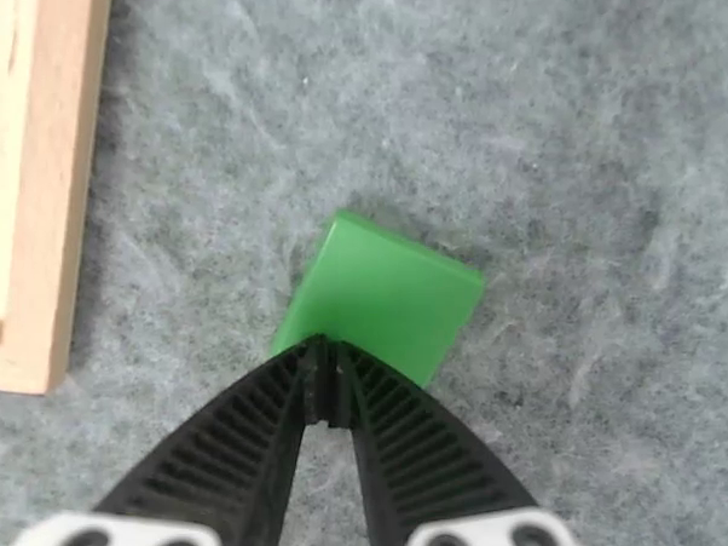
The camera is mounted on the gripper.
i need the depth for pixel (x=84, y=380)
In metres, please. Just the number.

0.120

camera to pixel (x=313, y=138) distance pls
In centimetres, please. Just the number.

11.7

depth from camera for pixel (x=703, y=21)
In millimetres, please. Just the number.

124

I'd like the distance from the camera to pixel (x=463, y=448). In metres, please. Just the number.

0.090

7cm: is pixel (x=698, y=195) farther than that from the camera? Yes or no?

Yes.

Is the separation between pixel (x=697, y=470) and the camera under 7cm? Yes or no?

No.

